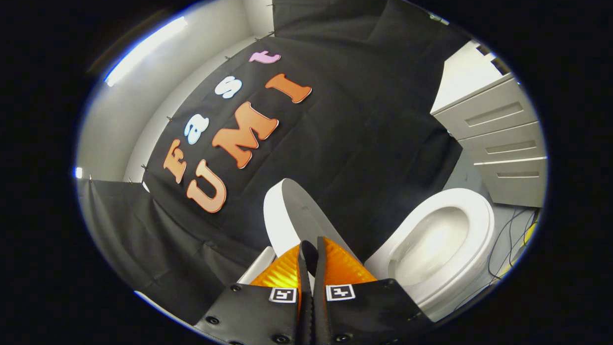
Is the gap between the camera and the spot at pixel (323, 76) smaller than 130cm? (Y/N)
Y
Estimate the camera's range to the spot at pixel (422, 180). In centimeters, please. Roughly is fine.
83cm
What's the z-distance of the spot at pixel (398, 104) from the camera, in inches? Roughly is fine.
34in
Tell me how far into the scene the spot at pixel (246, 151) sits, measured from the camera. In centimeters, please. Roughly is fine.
90cm
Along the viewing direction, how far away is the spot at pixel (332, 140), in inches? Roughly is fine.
35in
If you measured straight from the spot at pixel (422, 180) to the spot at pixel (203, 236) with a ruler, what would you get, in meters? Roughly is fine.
1.57m
